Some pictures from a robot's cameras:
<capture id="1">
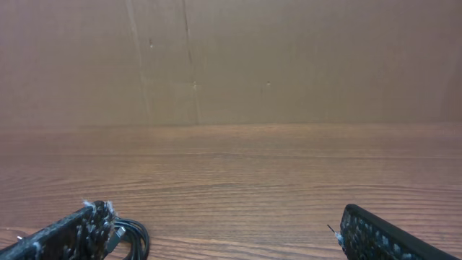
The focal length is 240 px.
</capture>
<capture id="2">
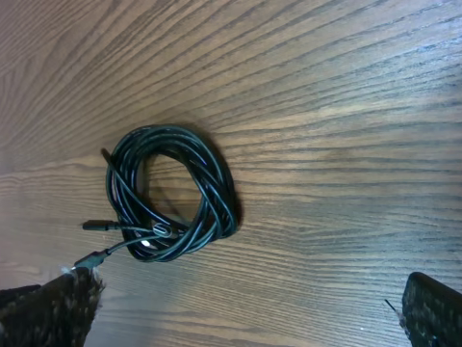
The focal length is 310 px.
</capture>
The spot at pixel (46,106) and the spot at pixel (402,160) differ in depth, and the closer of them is the spot at pixel (402,160).
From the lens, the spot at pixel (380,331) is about 7.3 inches away.
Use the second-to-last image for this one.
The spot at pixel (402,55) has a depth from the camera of 20.6 inches.
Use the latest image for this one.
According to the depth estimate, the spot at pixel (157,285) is 13.0 inches from the camera.
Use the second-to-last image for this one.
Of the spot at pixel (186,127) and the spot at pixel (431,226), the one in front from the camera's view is the spot at pixel (431,226).
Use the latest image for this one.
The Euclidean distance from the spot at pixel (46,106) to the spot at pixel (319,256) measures 13.6 inches.
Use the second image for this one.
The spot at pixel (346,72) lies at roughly 6.3 inches from the camera.
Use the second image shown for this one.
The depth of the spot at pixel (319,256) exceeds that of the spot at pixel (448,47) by 2.7 inches.
